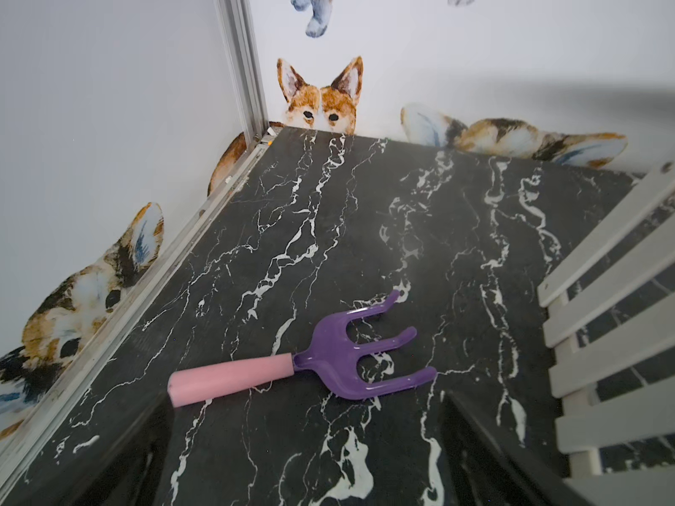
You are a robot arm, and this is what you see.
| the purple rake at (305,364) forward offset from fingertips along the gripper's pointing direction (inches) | 4.3 |
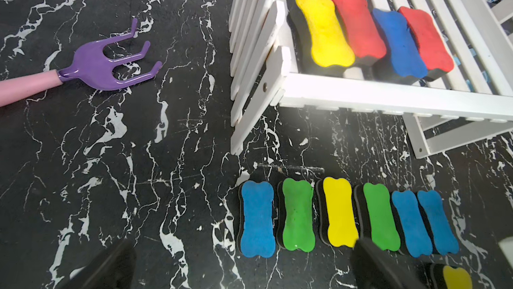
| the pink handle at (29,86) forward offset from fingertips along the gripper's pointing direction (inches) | 7.0 |
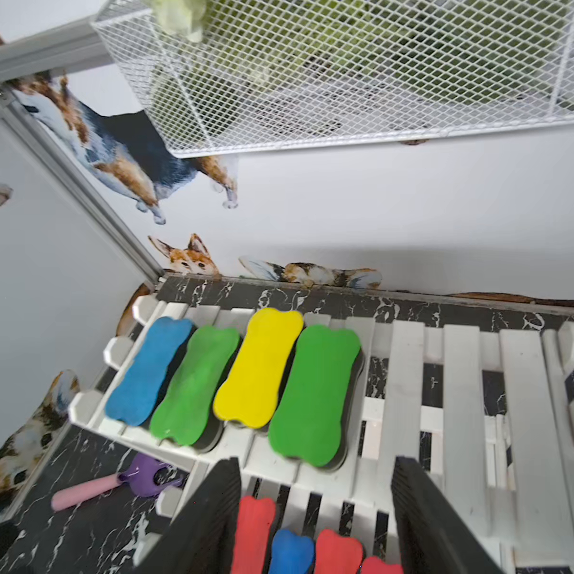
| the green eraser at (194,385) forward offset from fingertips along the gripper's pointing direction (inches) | 3.5 |
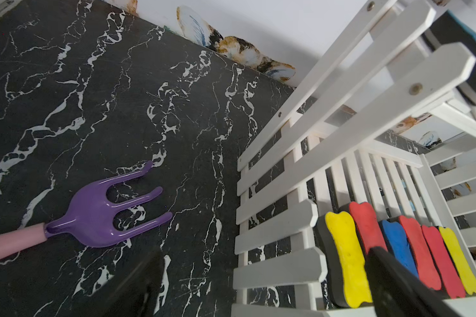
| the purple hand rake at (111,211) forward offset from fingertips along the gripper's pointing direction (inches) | 4.7 |
